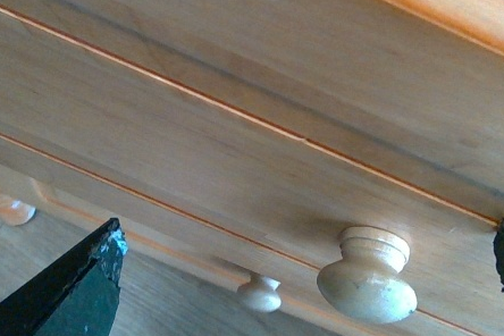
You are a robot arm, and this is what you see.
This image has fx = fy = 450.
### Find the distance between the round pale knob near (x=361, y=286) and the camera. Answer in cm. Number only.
10.2

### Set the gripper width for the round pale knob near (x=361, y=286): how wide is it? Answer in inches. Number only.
0.7

